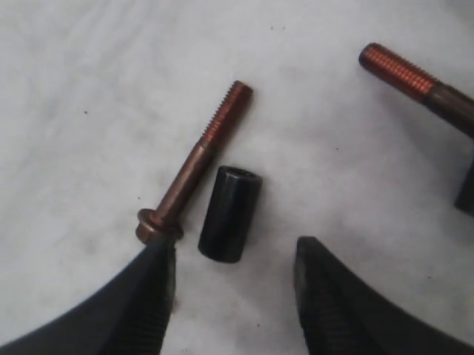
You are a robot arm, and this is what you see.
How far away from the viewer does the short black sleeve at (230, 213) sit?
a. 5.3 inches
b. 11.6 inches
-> a
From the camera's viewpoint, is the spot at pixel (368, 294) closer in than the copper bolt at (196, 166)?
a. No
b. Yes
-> b
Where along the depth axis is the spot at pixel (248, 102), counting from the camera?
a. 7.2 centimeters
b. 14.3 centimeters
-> b
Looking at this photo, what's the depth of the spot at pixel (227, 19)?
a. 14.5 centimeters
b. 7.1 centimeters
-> a
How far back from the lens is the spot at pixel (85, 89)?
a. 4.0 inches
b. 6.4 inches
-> b
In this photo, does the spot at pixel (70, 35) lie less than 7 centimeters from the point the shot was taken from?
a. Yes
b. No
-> b
